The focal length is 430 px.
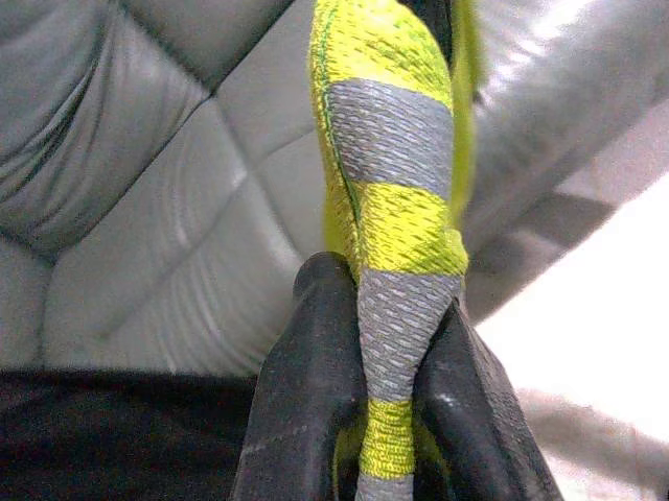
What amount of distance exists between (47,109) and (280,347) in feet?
2.80

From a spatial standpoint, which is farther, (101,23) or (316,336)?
(101,23)

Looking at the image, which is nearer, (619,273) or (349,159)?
(349,159)

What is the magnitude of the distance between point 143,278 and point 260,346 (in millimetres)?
267

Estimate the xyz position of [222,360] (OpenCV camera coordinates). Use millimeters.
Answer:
(-153, 146, 550)

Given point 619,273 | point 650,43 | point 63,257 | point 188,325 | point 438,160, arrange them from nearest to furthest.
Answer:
point 438,160 < point 650,43 < point 188,325 < point 619,273 < point 63,257

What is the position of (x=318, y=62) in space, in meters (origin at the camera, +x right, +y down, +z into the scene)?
(-0.003, -0.028, 0.062)

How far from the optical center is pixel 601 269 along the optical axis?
0.71 meters

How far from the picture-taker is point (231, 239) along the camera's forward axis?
0.59 meters

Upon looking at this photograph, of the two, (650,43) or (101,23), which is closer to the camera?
(650,43)

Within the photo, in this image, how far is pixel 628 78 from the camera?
473mm

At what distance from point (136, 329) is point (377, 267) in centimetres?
66.7

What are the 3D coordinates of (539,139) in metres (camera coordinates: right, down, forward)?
(0.229, -0.125, 0.481)

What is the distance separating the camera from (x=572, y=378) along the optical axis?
26.62 inches

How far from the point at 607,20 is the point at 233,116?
0.54m

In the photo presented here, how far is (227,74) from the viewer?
0.78 metres

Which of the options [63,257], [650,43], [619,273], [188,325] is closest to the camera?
[650,43]

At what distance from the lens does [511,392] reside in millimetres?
64

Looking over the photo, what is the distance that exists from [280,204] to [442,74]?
51.6cm

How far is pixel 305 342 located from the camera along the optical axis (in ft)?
0.21

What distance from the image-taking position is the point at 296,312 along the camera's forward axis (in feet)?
0.24

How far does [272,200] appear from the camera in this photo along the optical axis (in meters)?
0.58

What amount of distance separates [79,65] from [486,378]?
0.87 metres
